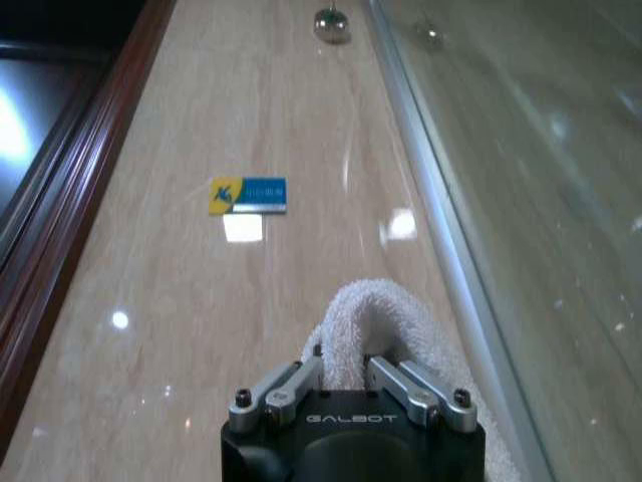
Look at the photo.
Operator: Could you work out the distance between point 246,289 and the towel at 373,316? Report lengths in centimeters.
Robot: Close to 26 cm.
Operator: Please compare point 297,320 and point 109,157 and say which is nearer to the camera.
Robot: Point 297,320 is nearer the lens.
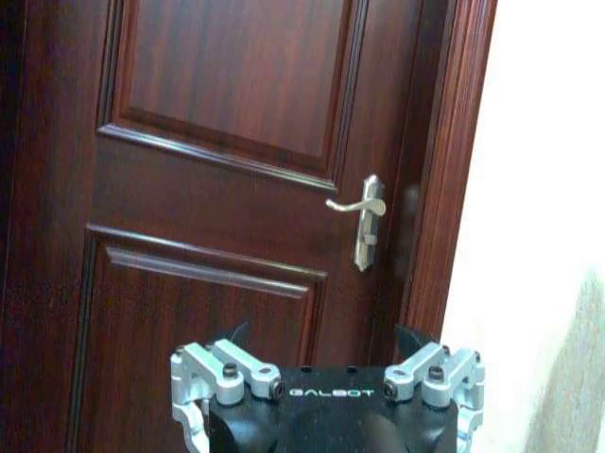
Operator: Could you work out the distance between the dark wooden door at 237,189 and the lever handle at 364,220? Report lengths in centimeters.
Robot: Close to 26 cm.
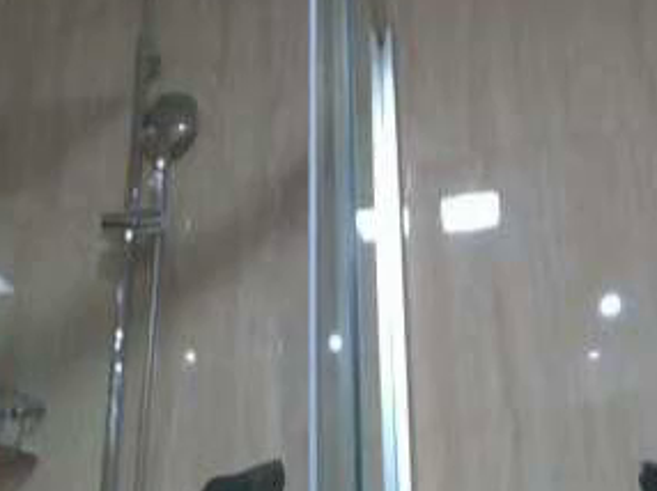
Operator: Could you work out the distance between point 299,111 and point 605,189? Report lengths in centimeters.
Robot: Close to 60 cm.
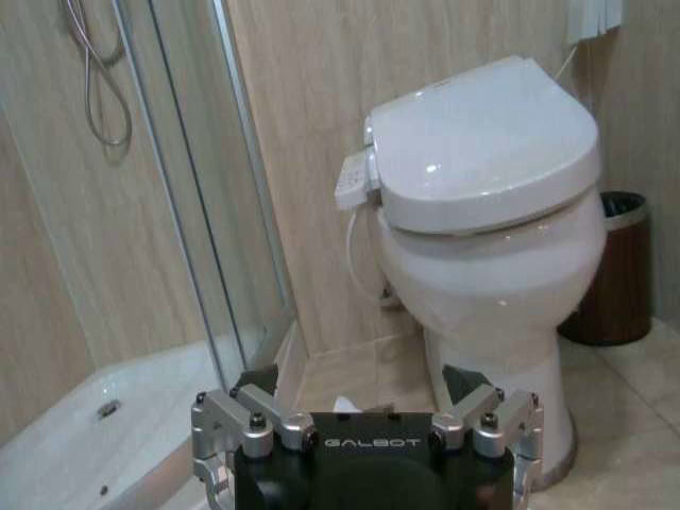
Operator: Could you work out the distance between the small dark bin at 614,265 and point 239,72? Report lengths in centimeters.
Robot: Close to 116 cm.
